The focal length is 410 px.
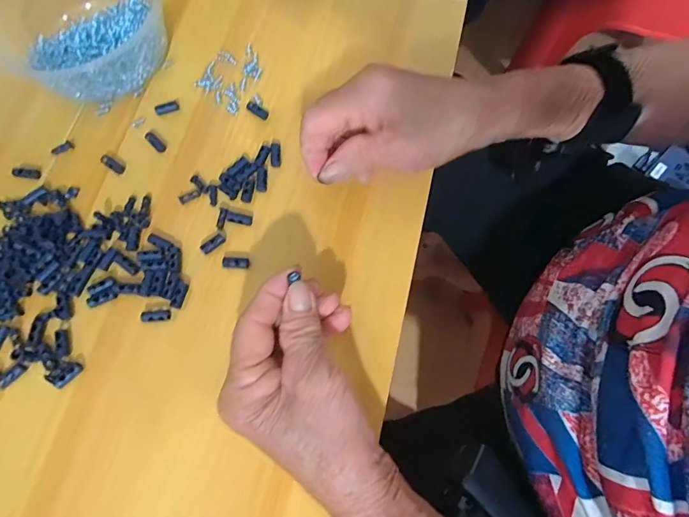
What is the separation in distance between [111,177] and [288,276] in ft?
0.60

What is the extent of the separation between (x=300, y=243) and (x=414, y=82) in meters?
0.14

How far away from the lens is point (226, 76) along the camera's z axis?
341mm

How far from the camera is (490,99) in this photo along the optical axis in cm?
25.1

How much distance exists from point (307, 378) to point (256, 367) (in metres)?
0.03

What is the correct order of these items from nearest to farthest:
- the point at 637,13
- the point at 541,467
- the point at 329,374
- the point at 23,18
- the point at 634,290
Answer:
1. the point at 329,374
2. the point at 634,290
3. the point at 541,467
4. the point at 23,18
5. the point at 637,13

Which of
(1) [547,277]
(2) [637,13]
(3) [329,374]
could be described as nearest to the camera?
(3) [329,374]

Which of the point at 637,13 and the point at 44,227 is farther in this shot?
the point at 637,13

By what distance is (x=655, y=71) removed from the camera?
0.834 feet

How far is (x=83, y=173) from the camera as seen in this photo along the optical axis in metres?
0.32

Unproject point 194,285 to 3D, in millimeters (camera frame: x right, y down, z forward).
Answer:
(-108, 20, 292)

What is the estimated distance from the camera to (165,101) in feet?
1.10

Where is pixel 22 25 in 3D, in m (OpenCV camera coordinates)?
(-0.301, -0.218, 0.380)

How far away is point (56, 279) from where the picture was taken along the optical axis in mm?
289

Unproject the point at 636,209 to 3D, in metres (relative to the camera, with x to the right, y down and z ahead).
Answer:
(0.225, -0.038, 0.313)

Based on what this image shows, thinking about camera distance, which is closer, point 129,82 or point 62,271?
point 62,271

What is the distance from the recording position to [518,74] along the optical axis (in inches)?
10.13

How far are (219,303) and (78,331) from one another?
9.7cm

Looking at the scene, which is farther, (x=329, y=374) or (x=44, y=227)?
(x=44, y=227)

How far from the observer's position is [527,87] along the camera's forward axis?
0.25m

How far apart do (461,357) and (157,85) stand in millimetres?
661

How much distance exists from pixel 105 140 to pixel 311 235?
0.605 feet

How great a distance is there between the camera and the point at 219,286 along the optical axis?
0.29 m
